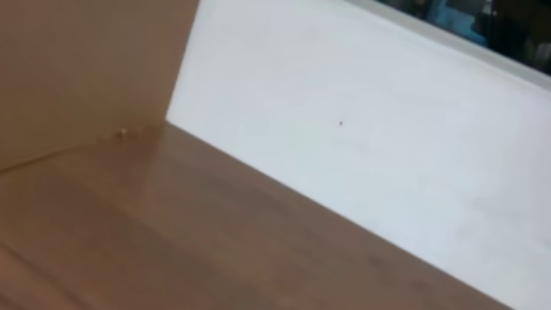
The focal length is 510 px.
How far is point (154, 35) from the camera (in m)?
0.90
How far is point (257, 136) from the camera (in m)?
1.01
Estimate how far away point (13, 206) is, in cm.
67.8
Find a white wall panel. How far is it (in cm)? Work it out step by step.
Location: (450, 190)
Edges: (438, 267), (542, 74)
Apparent span = √((542 − 438)² + (267 − 74)²) = 219 px
Actual span ≈ 37.4 cm
Depth = focal length × actual span ÷ apparent span = 510 × 37.4 ÷ 219 = 87.1 cm
